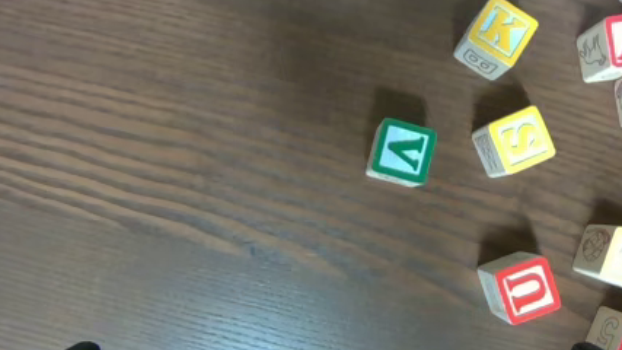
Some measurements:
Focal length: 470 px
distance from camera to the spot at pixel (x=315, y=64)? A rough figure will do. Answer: 29cm
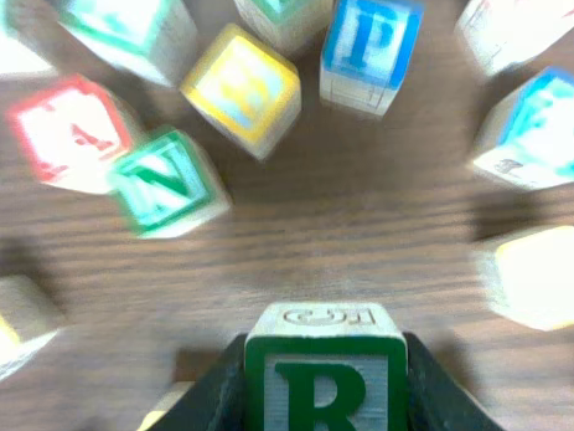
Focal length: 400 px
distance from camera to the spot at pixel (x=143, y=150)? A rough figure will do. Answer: 15cm
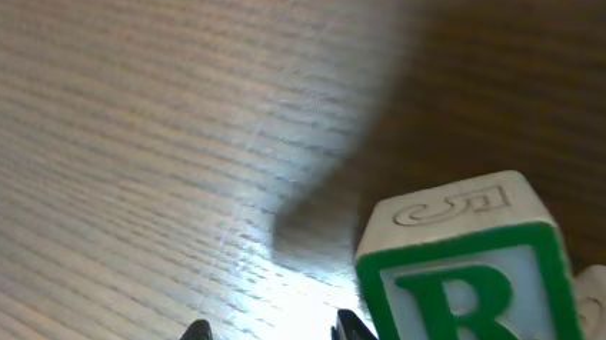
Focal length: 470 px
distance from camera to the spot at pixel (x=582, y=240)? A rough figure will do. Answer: 10cm
